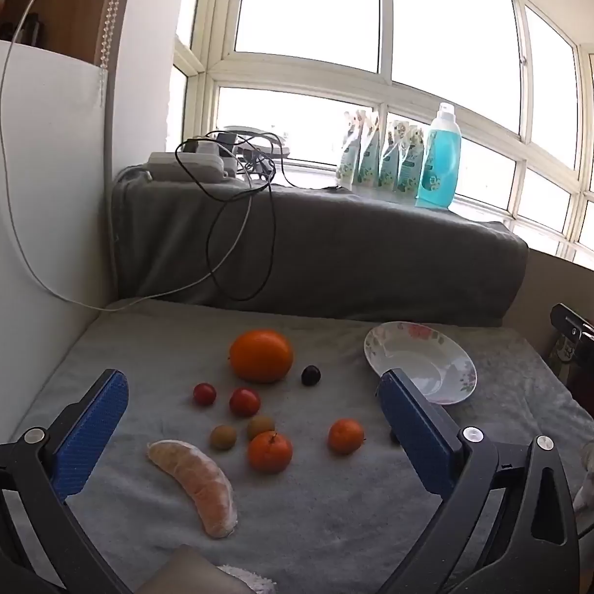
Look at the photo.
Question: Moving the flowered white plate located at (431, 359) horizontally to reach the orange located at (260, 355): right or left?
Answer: left

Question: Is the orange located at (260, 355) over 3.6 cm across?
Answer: yes

